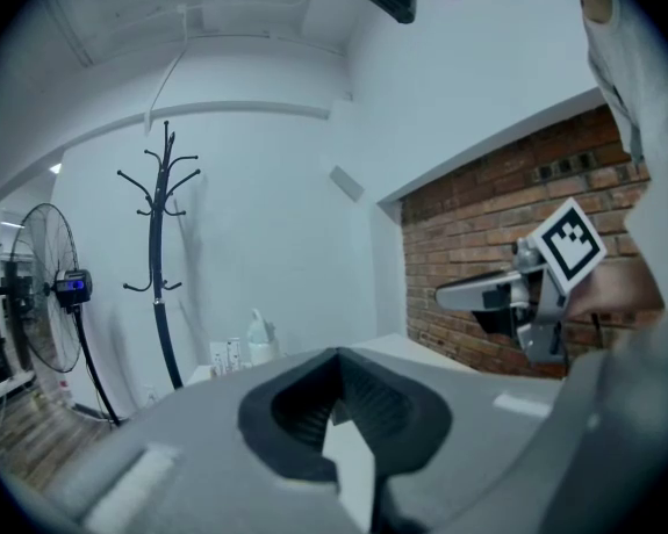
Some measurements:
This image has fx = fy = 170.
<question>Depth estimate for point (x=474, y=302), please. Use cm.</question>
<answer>Around 16.3 cm.</answer>
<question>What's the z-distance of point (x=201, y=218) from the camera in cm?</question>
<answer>I'd say 74.8 cm.</answer>
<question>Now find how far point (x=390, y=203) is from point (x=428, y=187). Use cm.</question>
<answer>I'd say 23.1 cm.</answer>
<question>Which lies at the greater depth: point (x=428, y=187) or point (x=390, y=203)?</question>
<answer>That would be point (x=390, y=203).</answer>
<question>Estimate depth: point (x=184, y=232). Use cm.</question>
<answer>I'd say 71.5 cm.</answer>
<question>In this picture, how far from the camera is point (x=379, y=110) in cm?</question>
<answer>Around 75.6 cm.</answer>
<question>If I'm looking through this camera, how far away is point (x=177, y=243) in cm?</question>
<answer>I'd say 70.2 cm.</answer>
